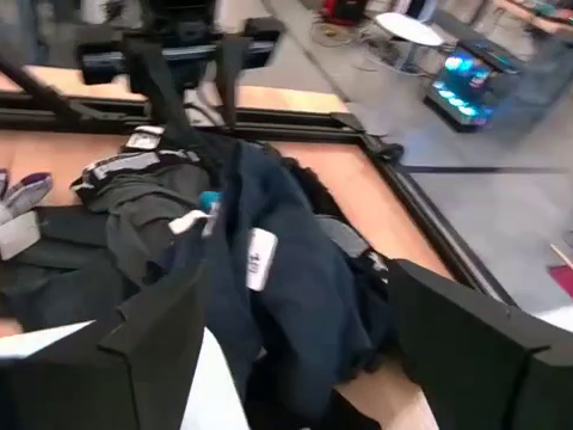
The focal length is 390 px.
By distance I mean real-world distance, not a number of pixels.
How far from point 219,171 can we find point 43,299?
256mm

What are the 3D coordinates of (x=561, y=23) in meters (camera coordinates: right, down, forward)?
(1.841, -1.286, 2.707)

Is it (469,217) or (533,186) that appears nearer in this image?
(469,217)

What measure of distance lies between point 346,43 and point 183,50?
3792 millimetres

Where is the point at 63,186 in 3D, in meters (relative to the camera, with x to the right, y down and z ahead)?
(-0.282, -0.036, 0.475)

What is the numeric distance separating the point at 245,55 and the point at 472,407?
34.3 cm

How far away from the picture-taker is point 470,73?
2961 mm

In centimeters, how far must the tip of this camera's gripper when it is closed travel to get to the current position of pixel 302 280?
22.4

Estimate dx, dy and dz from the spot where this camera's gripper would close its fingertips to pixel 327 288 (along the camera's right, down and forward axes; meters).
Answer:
(0.031, 0.045, 0.229)

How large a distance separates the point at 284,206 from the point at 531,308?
190.6 centimetres

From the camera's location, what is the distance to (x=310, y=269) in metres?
0.341

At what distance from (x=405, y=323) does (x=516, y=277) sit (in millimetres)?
2195

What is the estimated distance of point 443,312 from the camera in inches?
3.25

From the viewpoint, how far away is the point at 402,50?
3.772m

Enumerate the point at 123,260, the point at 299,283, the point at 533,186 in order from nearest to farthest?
the point at 299,283, the point at 123,260, the point at 533,186

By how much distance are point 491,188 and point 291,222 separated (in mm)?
2526

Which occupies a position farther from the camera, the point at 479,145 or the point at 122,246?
the point at 479,145

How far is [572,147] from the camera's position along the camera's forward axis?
11.169 feet

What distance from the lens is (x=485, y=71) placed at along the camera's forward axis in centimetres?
287.3

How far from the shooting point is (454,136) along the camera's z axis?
9.654ft

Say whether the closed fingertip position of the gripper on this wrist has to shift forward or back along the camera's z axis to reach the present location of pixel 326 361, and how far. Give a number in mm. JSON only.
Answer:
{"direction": "forward", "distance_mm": 199}

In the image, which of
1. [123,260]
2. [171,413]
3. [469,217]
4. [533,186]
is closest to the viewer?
[171,413]

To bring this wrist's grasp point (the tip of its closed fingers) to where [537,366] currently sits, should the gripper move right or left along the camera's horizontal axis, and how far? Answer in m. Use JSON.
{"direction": "right", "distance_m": 0.033}

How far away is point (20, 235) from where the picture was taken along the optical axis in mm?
385

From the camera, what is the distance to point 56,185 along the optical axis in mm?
473

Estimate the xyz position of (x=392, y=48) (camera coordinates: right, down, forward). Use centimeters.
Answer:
(103.1, -163.6, 387.7)

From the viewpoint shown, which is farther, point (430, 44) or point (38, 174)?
point (430, 44)
